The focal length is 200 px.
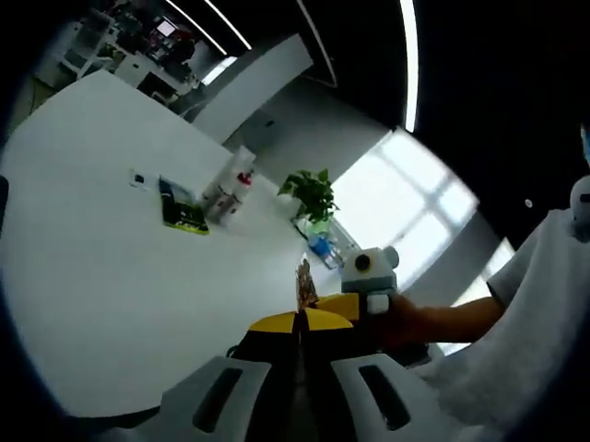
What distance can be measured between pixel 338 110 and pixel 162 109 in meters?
2.858

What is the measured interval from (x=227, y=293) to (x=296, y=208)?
927 mm

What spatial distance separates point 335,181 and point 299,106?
5.581 ft

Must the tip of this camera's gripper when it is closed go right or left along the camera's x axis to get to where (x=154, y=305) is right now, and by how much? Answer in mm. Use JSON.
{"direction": "left", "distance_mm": 176}

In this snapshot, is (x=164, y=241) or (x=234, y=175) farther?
(x=234, y=175)

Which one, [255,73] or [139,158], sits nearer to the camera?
[139,158]

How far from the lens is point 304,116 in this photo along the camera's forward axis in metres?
3.030

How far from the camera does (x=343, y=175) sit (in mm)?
2599

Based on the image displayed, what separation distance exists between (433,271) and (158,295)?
2.556 meters

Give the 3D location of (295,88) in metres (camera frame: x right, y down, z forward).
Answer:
(-0.060, -2.639, 3.253)

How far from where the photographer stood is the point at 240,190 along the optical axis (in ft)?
1.480

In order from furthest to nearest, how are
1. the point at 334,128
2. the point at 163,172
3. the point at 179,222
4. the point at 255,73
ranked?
1. the point at 334,128
2. the point at 255,73
3. the point at 163,172
4. the point at 179,222

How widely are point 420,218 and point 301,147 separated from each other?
202.5 cm

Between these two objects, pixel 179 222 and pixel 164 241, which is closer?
pixel 164 241

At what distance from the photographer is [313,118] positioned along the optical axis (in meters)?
2.964

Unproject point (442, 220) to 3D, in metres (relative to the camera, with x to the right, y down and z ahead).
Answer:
(1.806, -0.009, 1.980)

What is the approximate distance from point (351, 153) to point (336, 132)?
1.520ft

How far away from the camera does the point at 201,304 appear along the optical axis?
0.247m

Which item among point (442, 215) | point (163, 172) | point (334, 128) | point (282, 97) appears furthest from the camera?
point (282, 97)

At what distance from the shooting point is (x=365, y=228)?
234.5cm

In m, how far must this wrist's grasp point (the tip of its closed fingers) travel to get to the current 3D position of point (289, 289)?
0.411

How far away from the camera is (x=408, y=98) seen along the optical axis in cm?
154.2

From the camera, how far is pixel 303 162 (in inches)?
112.73

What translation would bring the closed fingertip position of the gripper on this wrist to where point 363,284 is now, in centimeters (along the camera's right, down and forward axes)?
(9.1, 3.6, 12.1)

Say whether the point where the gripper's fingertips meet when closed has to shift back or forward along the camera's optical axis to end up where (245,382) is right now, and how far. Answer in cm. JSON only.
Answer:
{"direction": "back", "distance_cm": 7.9}

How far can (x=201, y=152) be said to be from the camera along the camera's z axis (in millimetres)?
743

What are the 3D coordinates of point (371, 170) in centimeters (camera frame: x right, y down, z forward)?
(98.8, -68.0, 244.3)
